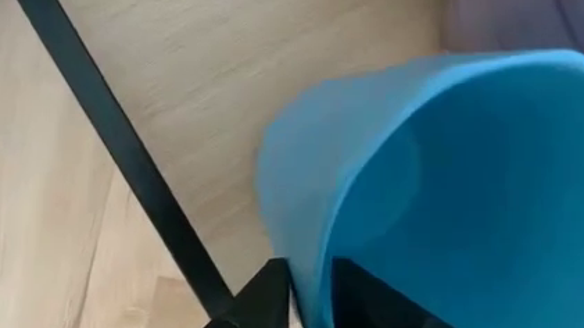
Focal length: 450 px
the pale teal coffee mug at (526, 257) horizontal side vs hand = Right
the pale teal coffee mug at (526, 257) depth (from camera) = 12.8 cm
